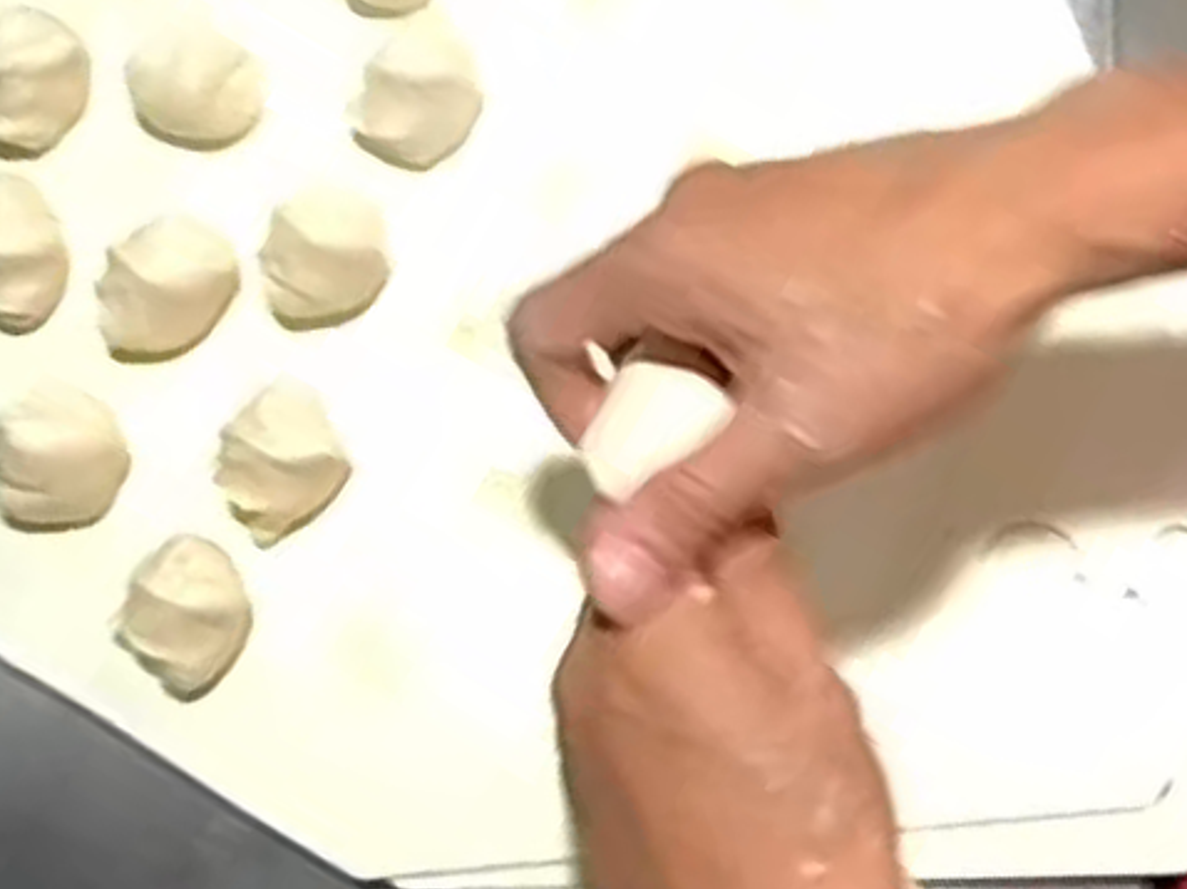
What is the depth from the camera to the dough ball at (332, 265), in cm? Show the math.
Edges: (324, 182), (324, 328)
True size across the view ≈ 5.0 cm
Size in the image = 328 - 182 = 146 px
Focal length ≈ 1550 px
Distance from the camera = focal length · true size / size in the image = 1550 · 5.0 / 146 = 53.1 cm
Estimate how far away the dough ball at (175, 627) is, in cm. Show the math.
Edges: (137, 566), (233, 666)
True size across the view ≈ 4.5 cm
Size in the image = √((233 - 137)² + (666 - 566)²) = 139 px
Distance from the camera = focal length · true size / size in the image = 1550 · 4.5 / 139 = 50.2 cm
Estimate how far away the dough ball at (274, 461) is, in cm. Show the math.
Edges: (246, 405), (315, 517)
True size across the view ≈ 4.4 cm
Size in the image = √((315 - 246)² + (517 - 405)²) = 132 px
Distance from the camera = focal length · true size / size in the image = 1550 · 4.4 / 132 = 51.7 cm
